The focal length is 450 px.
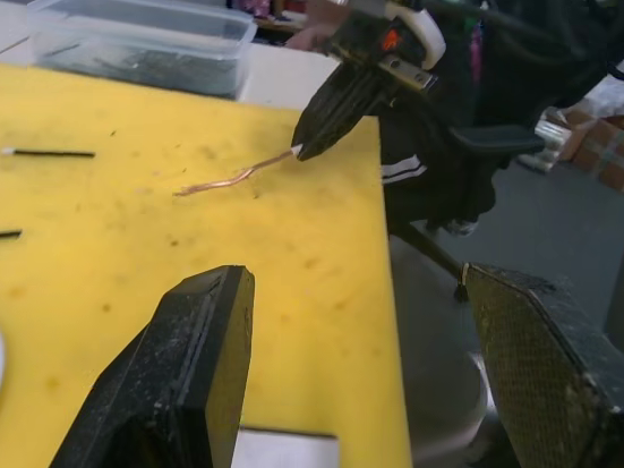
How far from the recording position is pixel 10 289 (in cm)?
20.1

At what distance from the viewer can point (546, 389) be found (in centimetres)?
6.4

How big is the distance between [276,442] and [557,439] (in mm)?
115

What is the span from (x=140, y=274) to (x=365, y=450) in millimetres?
133

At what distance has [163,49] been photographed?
0.403 metres

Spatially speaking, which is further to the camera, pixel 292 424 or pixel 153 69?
pixel 153 69

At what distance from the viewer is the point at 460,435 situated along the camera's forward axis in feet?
1.111

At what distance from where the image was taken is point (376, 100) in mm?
302

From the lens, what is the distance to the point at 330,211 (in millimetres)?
280

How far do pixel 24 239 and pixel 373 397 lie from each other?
0.622 feet

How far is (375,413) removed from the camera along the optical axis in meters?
0.180

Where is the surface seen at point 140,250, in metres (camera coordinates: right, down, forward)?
(-0.089, 0.009, 0.233)

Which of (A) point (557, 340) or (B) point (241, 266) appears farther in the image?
(B) point (241, 266)

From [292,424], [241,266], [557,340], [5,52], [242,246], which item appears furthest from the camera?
[5,52]

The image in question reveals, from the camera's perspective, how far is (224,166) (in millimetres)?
310

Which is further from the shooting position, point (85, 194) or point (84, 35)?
point (84, 35)

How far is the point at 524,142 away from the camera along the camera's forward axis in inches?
34.26

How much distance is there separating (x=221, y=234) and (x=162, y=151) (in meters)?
0.102

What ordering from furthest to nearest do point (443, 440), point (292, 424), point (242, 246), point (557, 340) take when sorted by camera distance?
point (443, 440) → point (242, 246) → point (292, 424) → point (557, 340)

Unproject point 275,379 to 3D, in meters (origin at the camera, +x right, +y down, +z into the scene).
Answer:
(-0.015, 0.061, 0.185)

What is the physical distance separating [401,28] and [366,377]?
0.673 ft

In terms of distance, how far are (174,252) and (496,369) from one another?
0.615 feet

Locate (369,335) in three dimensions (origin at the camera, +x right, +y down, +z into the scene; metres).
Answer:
(0.028, 0.049, 0.211)
